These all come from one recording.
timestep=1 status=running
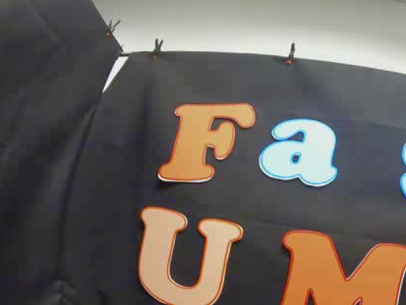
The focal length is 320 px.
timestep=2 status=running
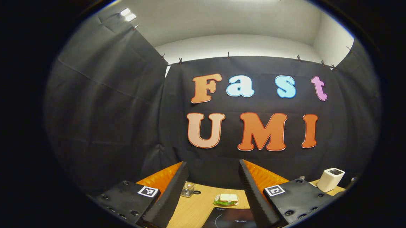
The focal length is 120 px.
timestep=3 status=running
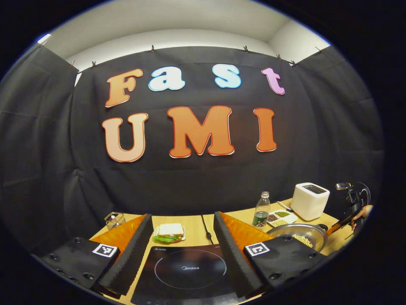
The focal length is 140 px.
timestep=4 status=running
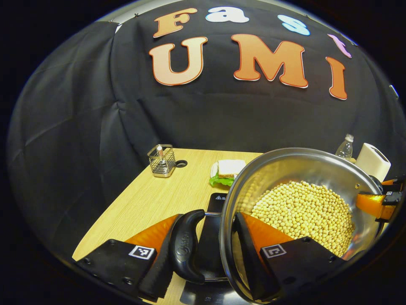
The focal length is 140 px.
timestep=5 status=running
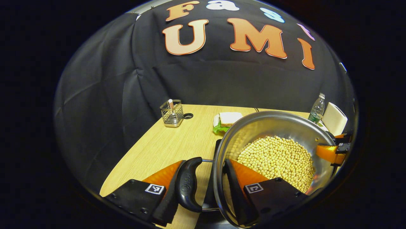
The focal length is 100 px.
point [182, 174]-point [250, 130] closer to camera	point [182, 174]
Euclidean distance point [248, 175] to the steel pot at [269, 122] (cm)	16
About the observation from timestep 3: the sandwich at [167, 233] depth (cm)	42
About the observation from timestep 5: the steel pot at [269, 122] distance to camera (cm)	19
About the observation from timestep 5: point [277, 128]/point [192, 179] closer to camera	point [192, 179]
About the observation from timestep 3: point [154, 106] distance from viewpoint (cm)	66
